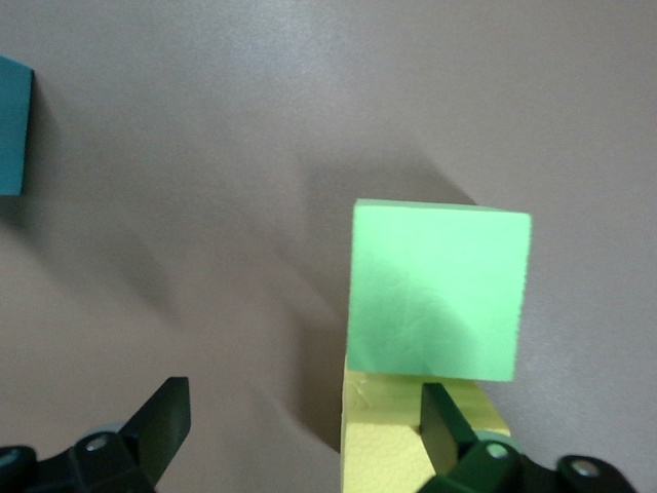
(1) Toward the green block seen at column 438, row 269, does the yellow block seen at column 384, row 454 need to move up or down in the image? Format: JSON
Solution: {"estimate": "up"}
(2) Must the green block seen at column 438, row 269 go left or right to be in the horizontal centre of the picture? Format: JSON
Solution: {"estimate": "left"}
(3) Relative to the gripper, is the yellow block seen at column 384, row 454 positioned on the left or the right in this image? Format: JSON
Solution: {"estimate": "right"}
